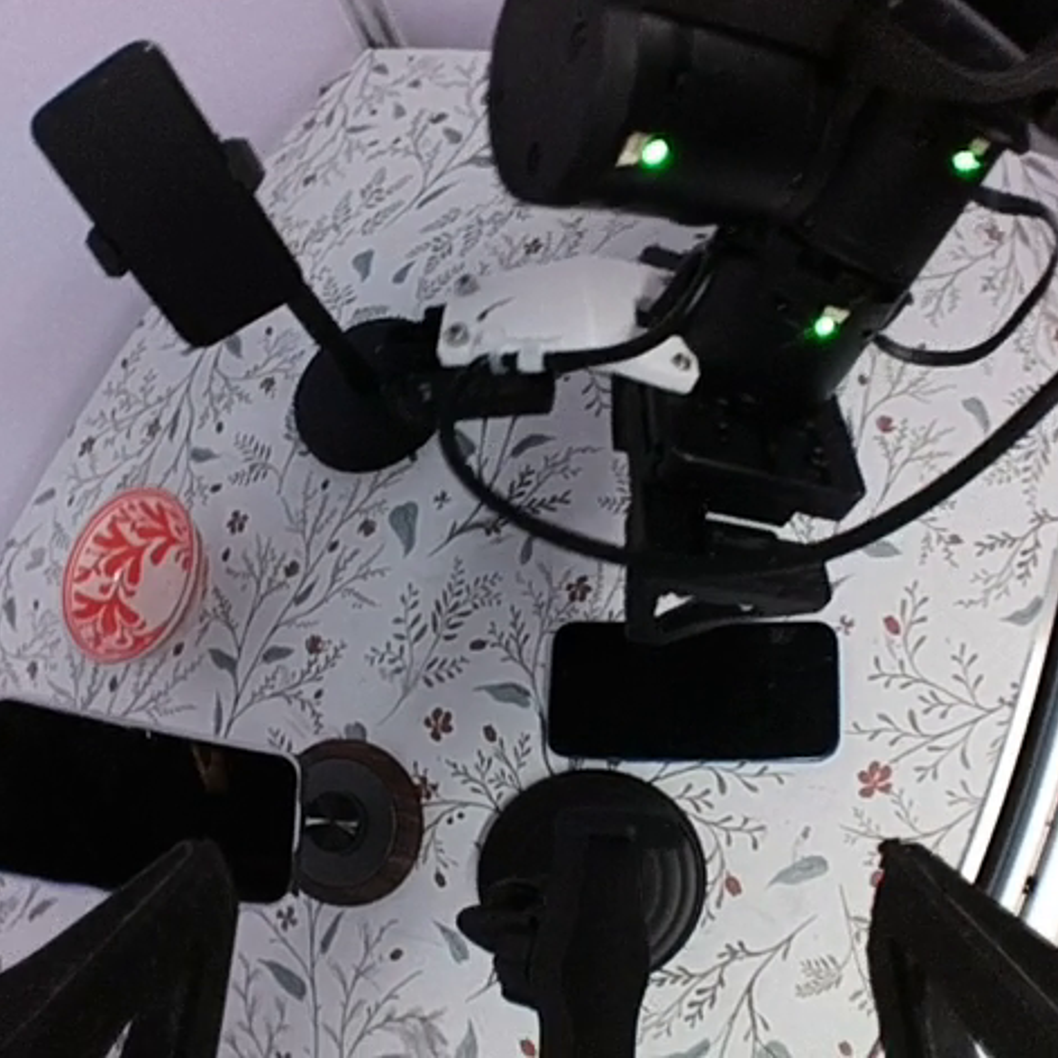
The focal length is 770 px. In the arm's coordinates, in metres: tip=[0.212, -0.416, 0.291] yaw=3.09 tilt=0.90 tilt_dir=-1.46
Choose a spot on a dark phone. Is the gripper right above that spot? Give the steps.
Dark phone: pixel (126, 135)
Where the gripper would land: (617, 873)
Error right in the picture ≈ -0.190 m
Error up in the picture ≈ 0.266 m
Picture right, in the arm's axes = (cos(yaw), sin(yaw)) = (cos(3.09), sin(3.09)) = (-0.999, 0.052)
Picture up, in the arm's axes = (-sin(yaw), cos(yaw)) = (-0.052, -0.999)
Move = error right * picture right + error up * picture up = -0.190 * (-0.999, 0.052) + 0.266 * (-0.052, -0.999) = (0.176, -0.276) m
Goal = tip + move = (0.212, -0.416) + (0.176, -0.276) = (0.388, -0.692) m
Distance to move = sqrt(0.176^2 + (-0.276)^2) = 0.327 m
Lined up (within 0.02 m)? 0.327 >= 0.02, so no
